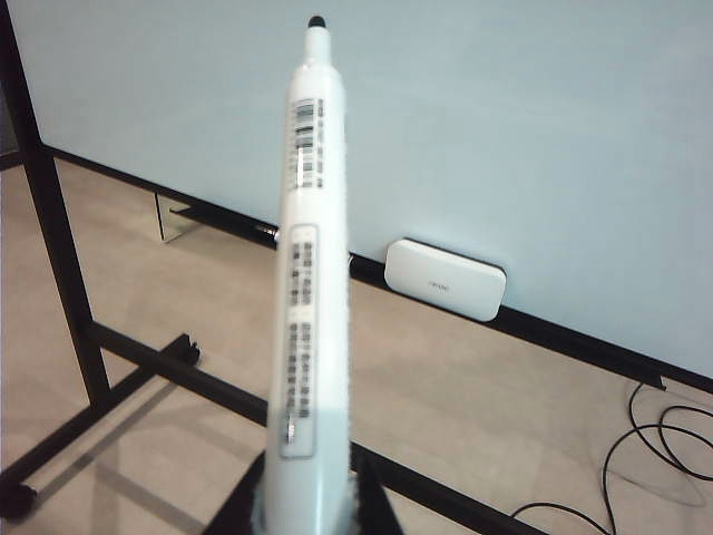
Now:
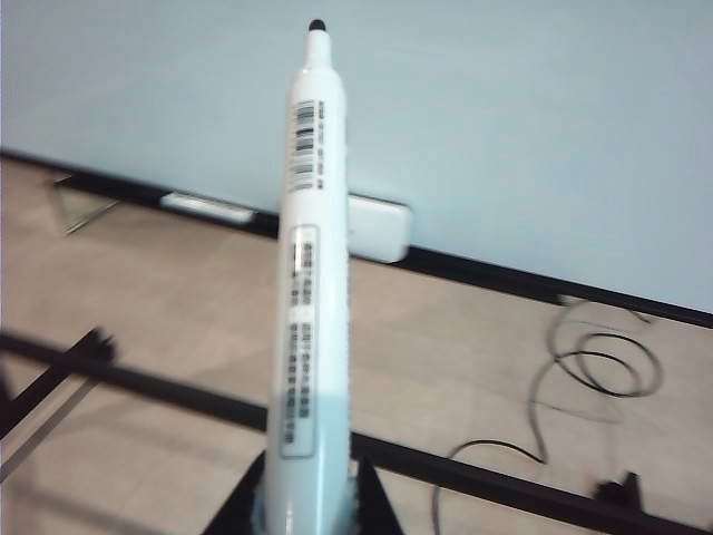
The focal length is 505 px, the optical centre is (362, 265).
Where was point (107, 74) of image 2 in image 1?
[242, 121]
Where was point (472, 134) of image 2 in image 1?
[577, 208]
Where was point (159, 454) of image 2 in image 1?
[229, 461]
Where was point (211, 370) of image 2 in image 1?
hidden
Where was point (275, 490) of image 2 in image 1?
on the gripper
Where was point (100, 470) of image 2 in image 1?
[175, 468]
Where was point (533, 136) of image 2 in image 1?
[640, 217]
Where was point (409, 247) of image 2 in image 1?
[499, 307]
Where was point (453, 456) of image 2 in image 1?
[516, 515]
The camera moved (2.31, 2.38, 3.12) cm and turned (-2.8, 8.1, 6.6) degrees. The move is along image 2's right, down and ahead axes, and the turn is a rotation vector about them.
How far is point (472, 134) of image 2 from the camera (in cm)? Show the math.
In image 1: (577, 208)
Lens distortion: small
With the camera's turn undone = (577, 208) rotated by (2.8, -8.1, -6.6) degrees = (489, 167)
Disparity in y = 167 - 134 = 33 px
Pixels from centre = 167 - 265 = -98 px
Depth = (focal length × move down - pixels from centre × move ahead) / disparity = (505 × 2.38 - (-98) × 3.12) / 33 = (1201.9 - (-305.76)) / 33 = 1507.66 / 33 = 45.7 cm
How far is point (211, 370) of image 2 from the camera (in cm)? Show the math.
In image 1: hidden, so can't triangulate
Estimated depth ≈ 128.9 cm
